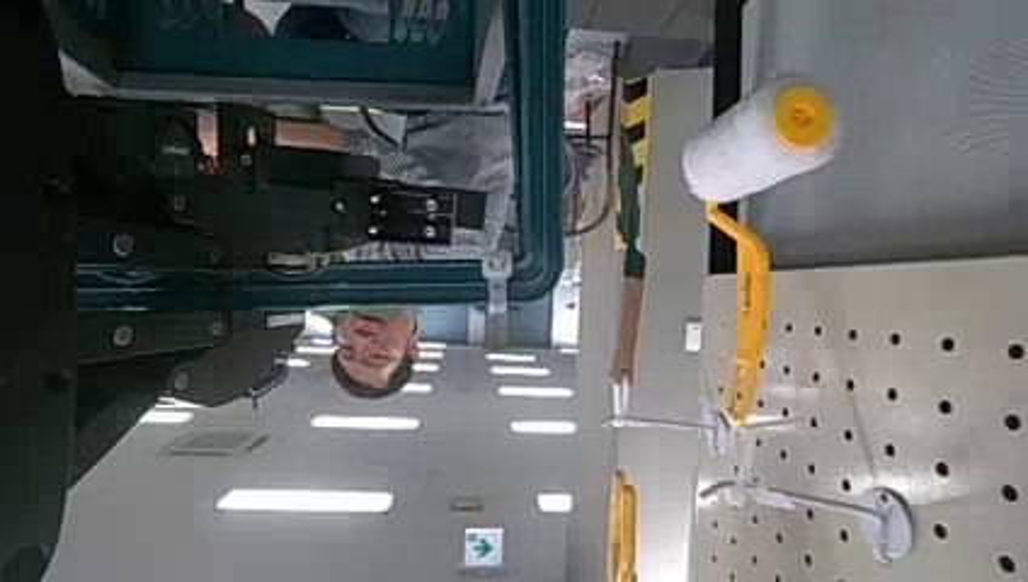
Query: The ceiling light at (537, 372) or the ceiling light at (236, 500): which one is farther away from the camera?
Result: The ceiling light at (537, 372).
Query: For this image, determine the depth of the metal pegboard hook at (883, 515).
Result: Approx. 27 centimetres.
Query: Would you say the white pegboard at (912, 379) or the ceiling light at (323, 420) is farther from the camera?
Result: The ceiling light.
